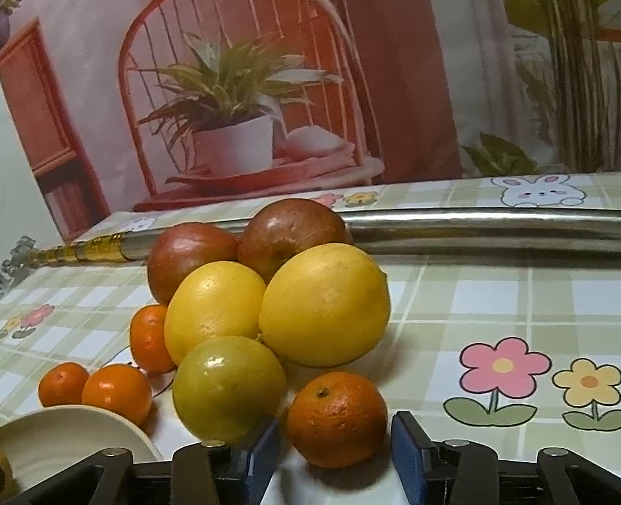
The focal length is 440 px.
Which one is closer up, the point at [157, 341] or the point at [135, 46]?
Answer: Between the point at [135, 46] and the point at [157, 341], the nearer to the camera turns out to be the point at [157, 341].
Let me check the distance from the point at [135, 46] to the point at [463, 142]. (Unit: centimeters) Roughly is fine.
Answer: Between the point at [135, 46] and the point at [463, 142], the distance is 54 centimeters.
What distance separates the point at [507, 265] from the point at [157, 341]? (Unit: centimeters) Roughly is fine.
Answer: Taking depth into account, the point at [507, 265] and the point at [157, 341] are 20 centimeters apart.
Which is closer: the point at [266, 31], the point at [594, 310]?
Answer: Checking the point at [266, 31] against the point at [594, 310], the one with less depth is the point at [594, 310].
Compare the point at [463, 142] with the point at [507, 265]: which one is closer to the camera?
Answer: Comparing how far the point at [463, 142] and the point at [507, 265] are from the camera, the nearer is the point at [507, 265].
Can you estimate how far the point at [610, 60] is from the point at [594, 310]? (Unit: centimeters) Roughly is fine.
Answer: The distance separating the point at [594, 310] and the point at [610, 60] is roughly 45 centimeters.
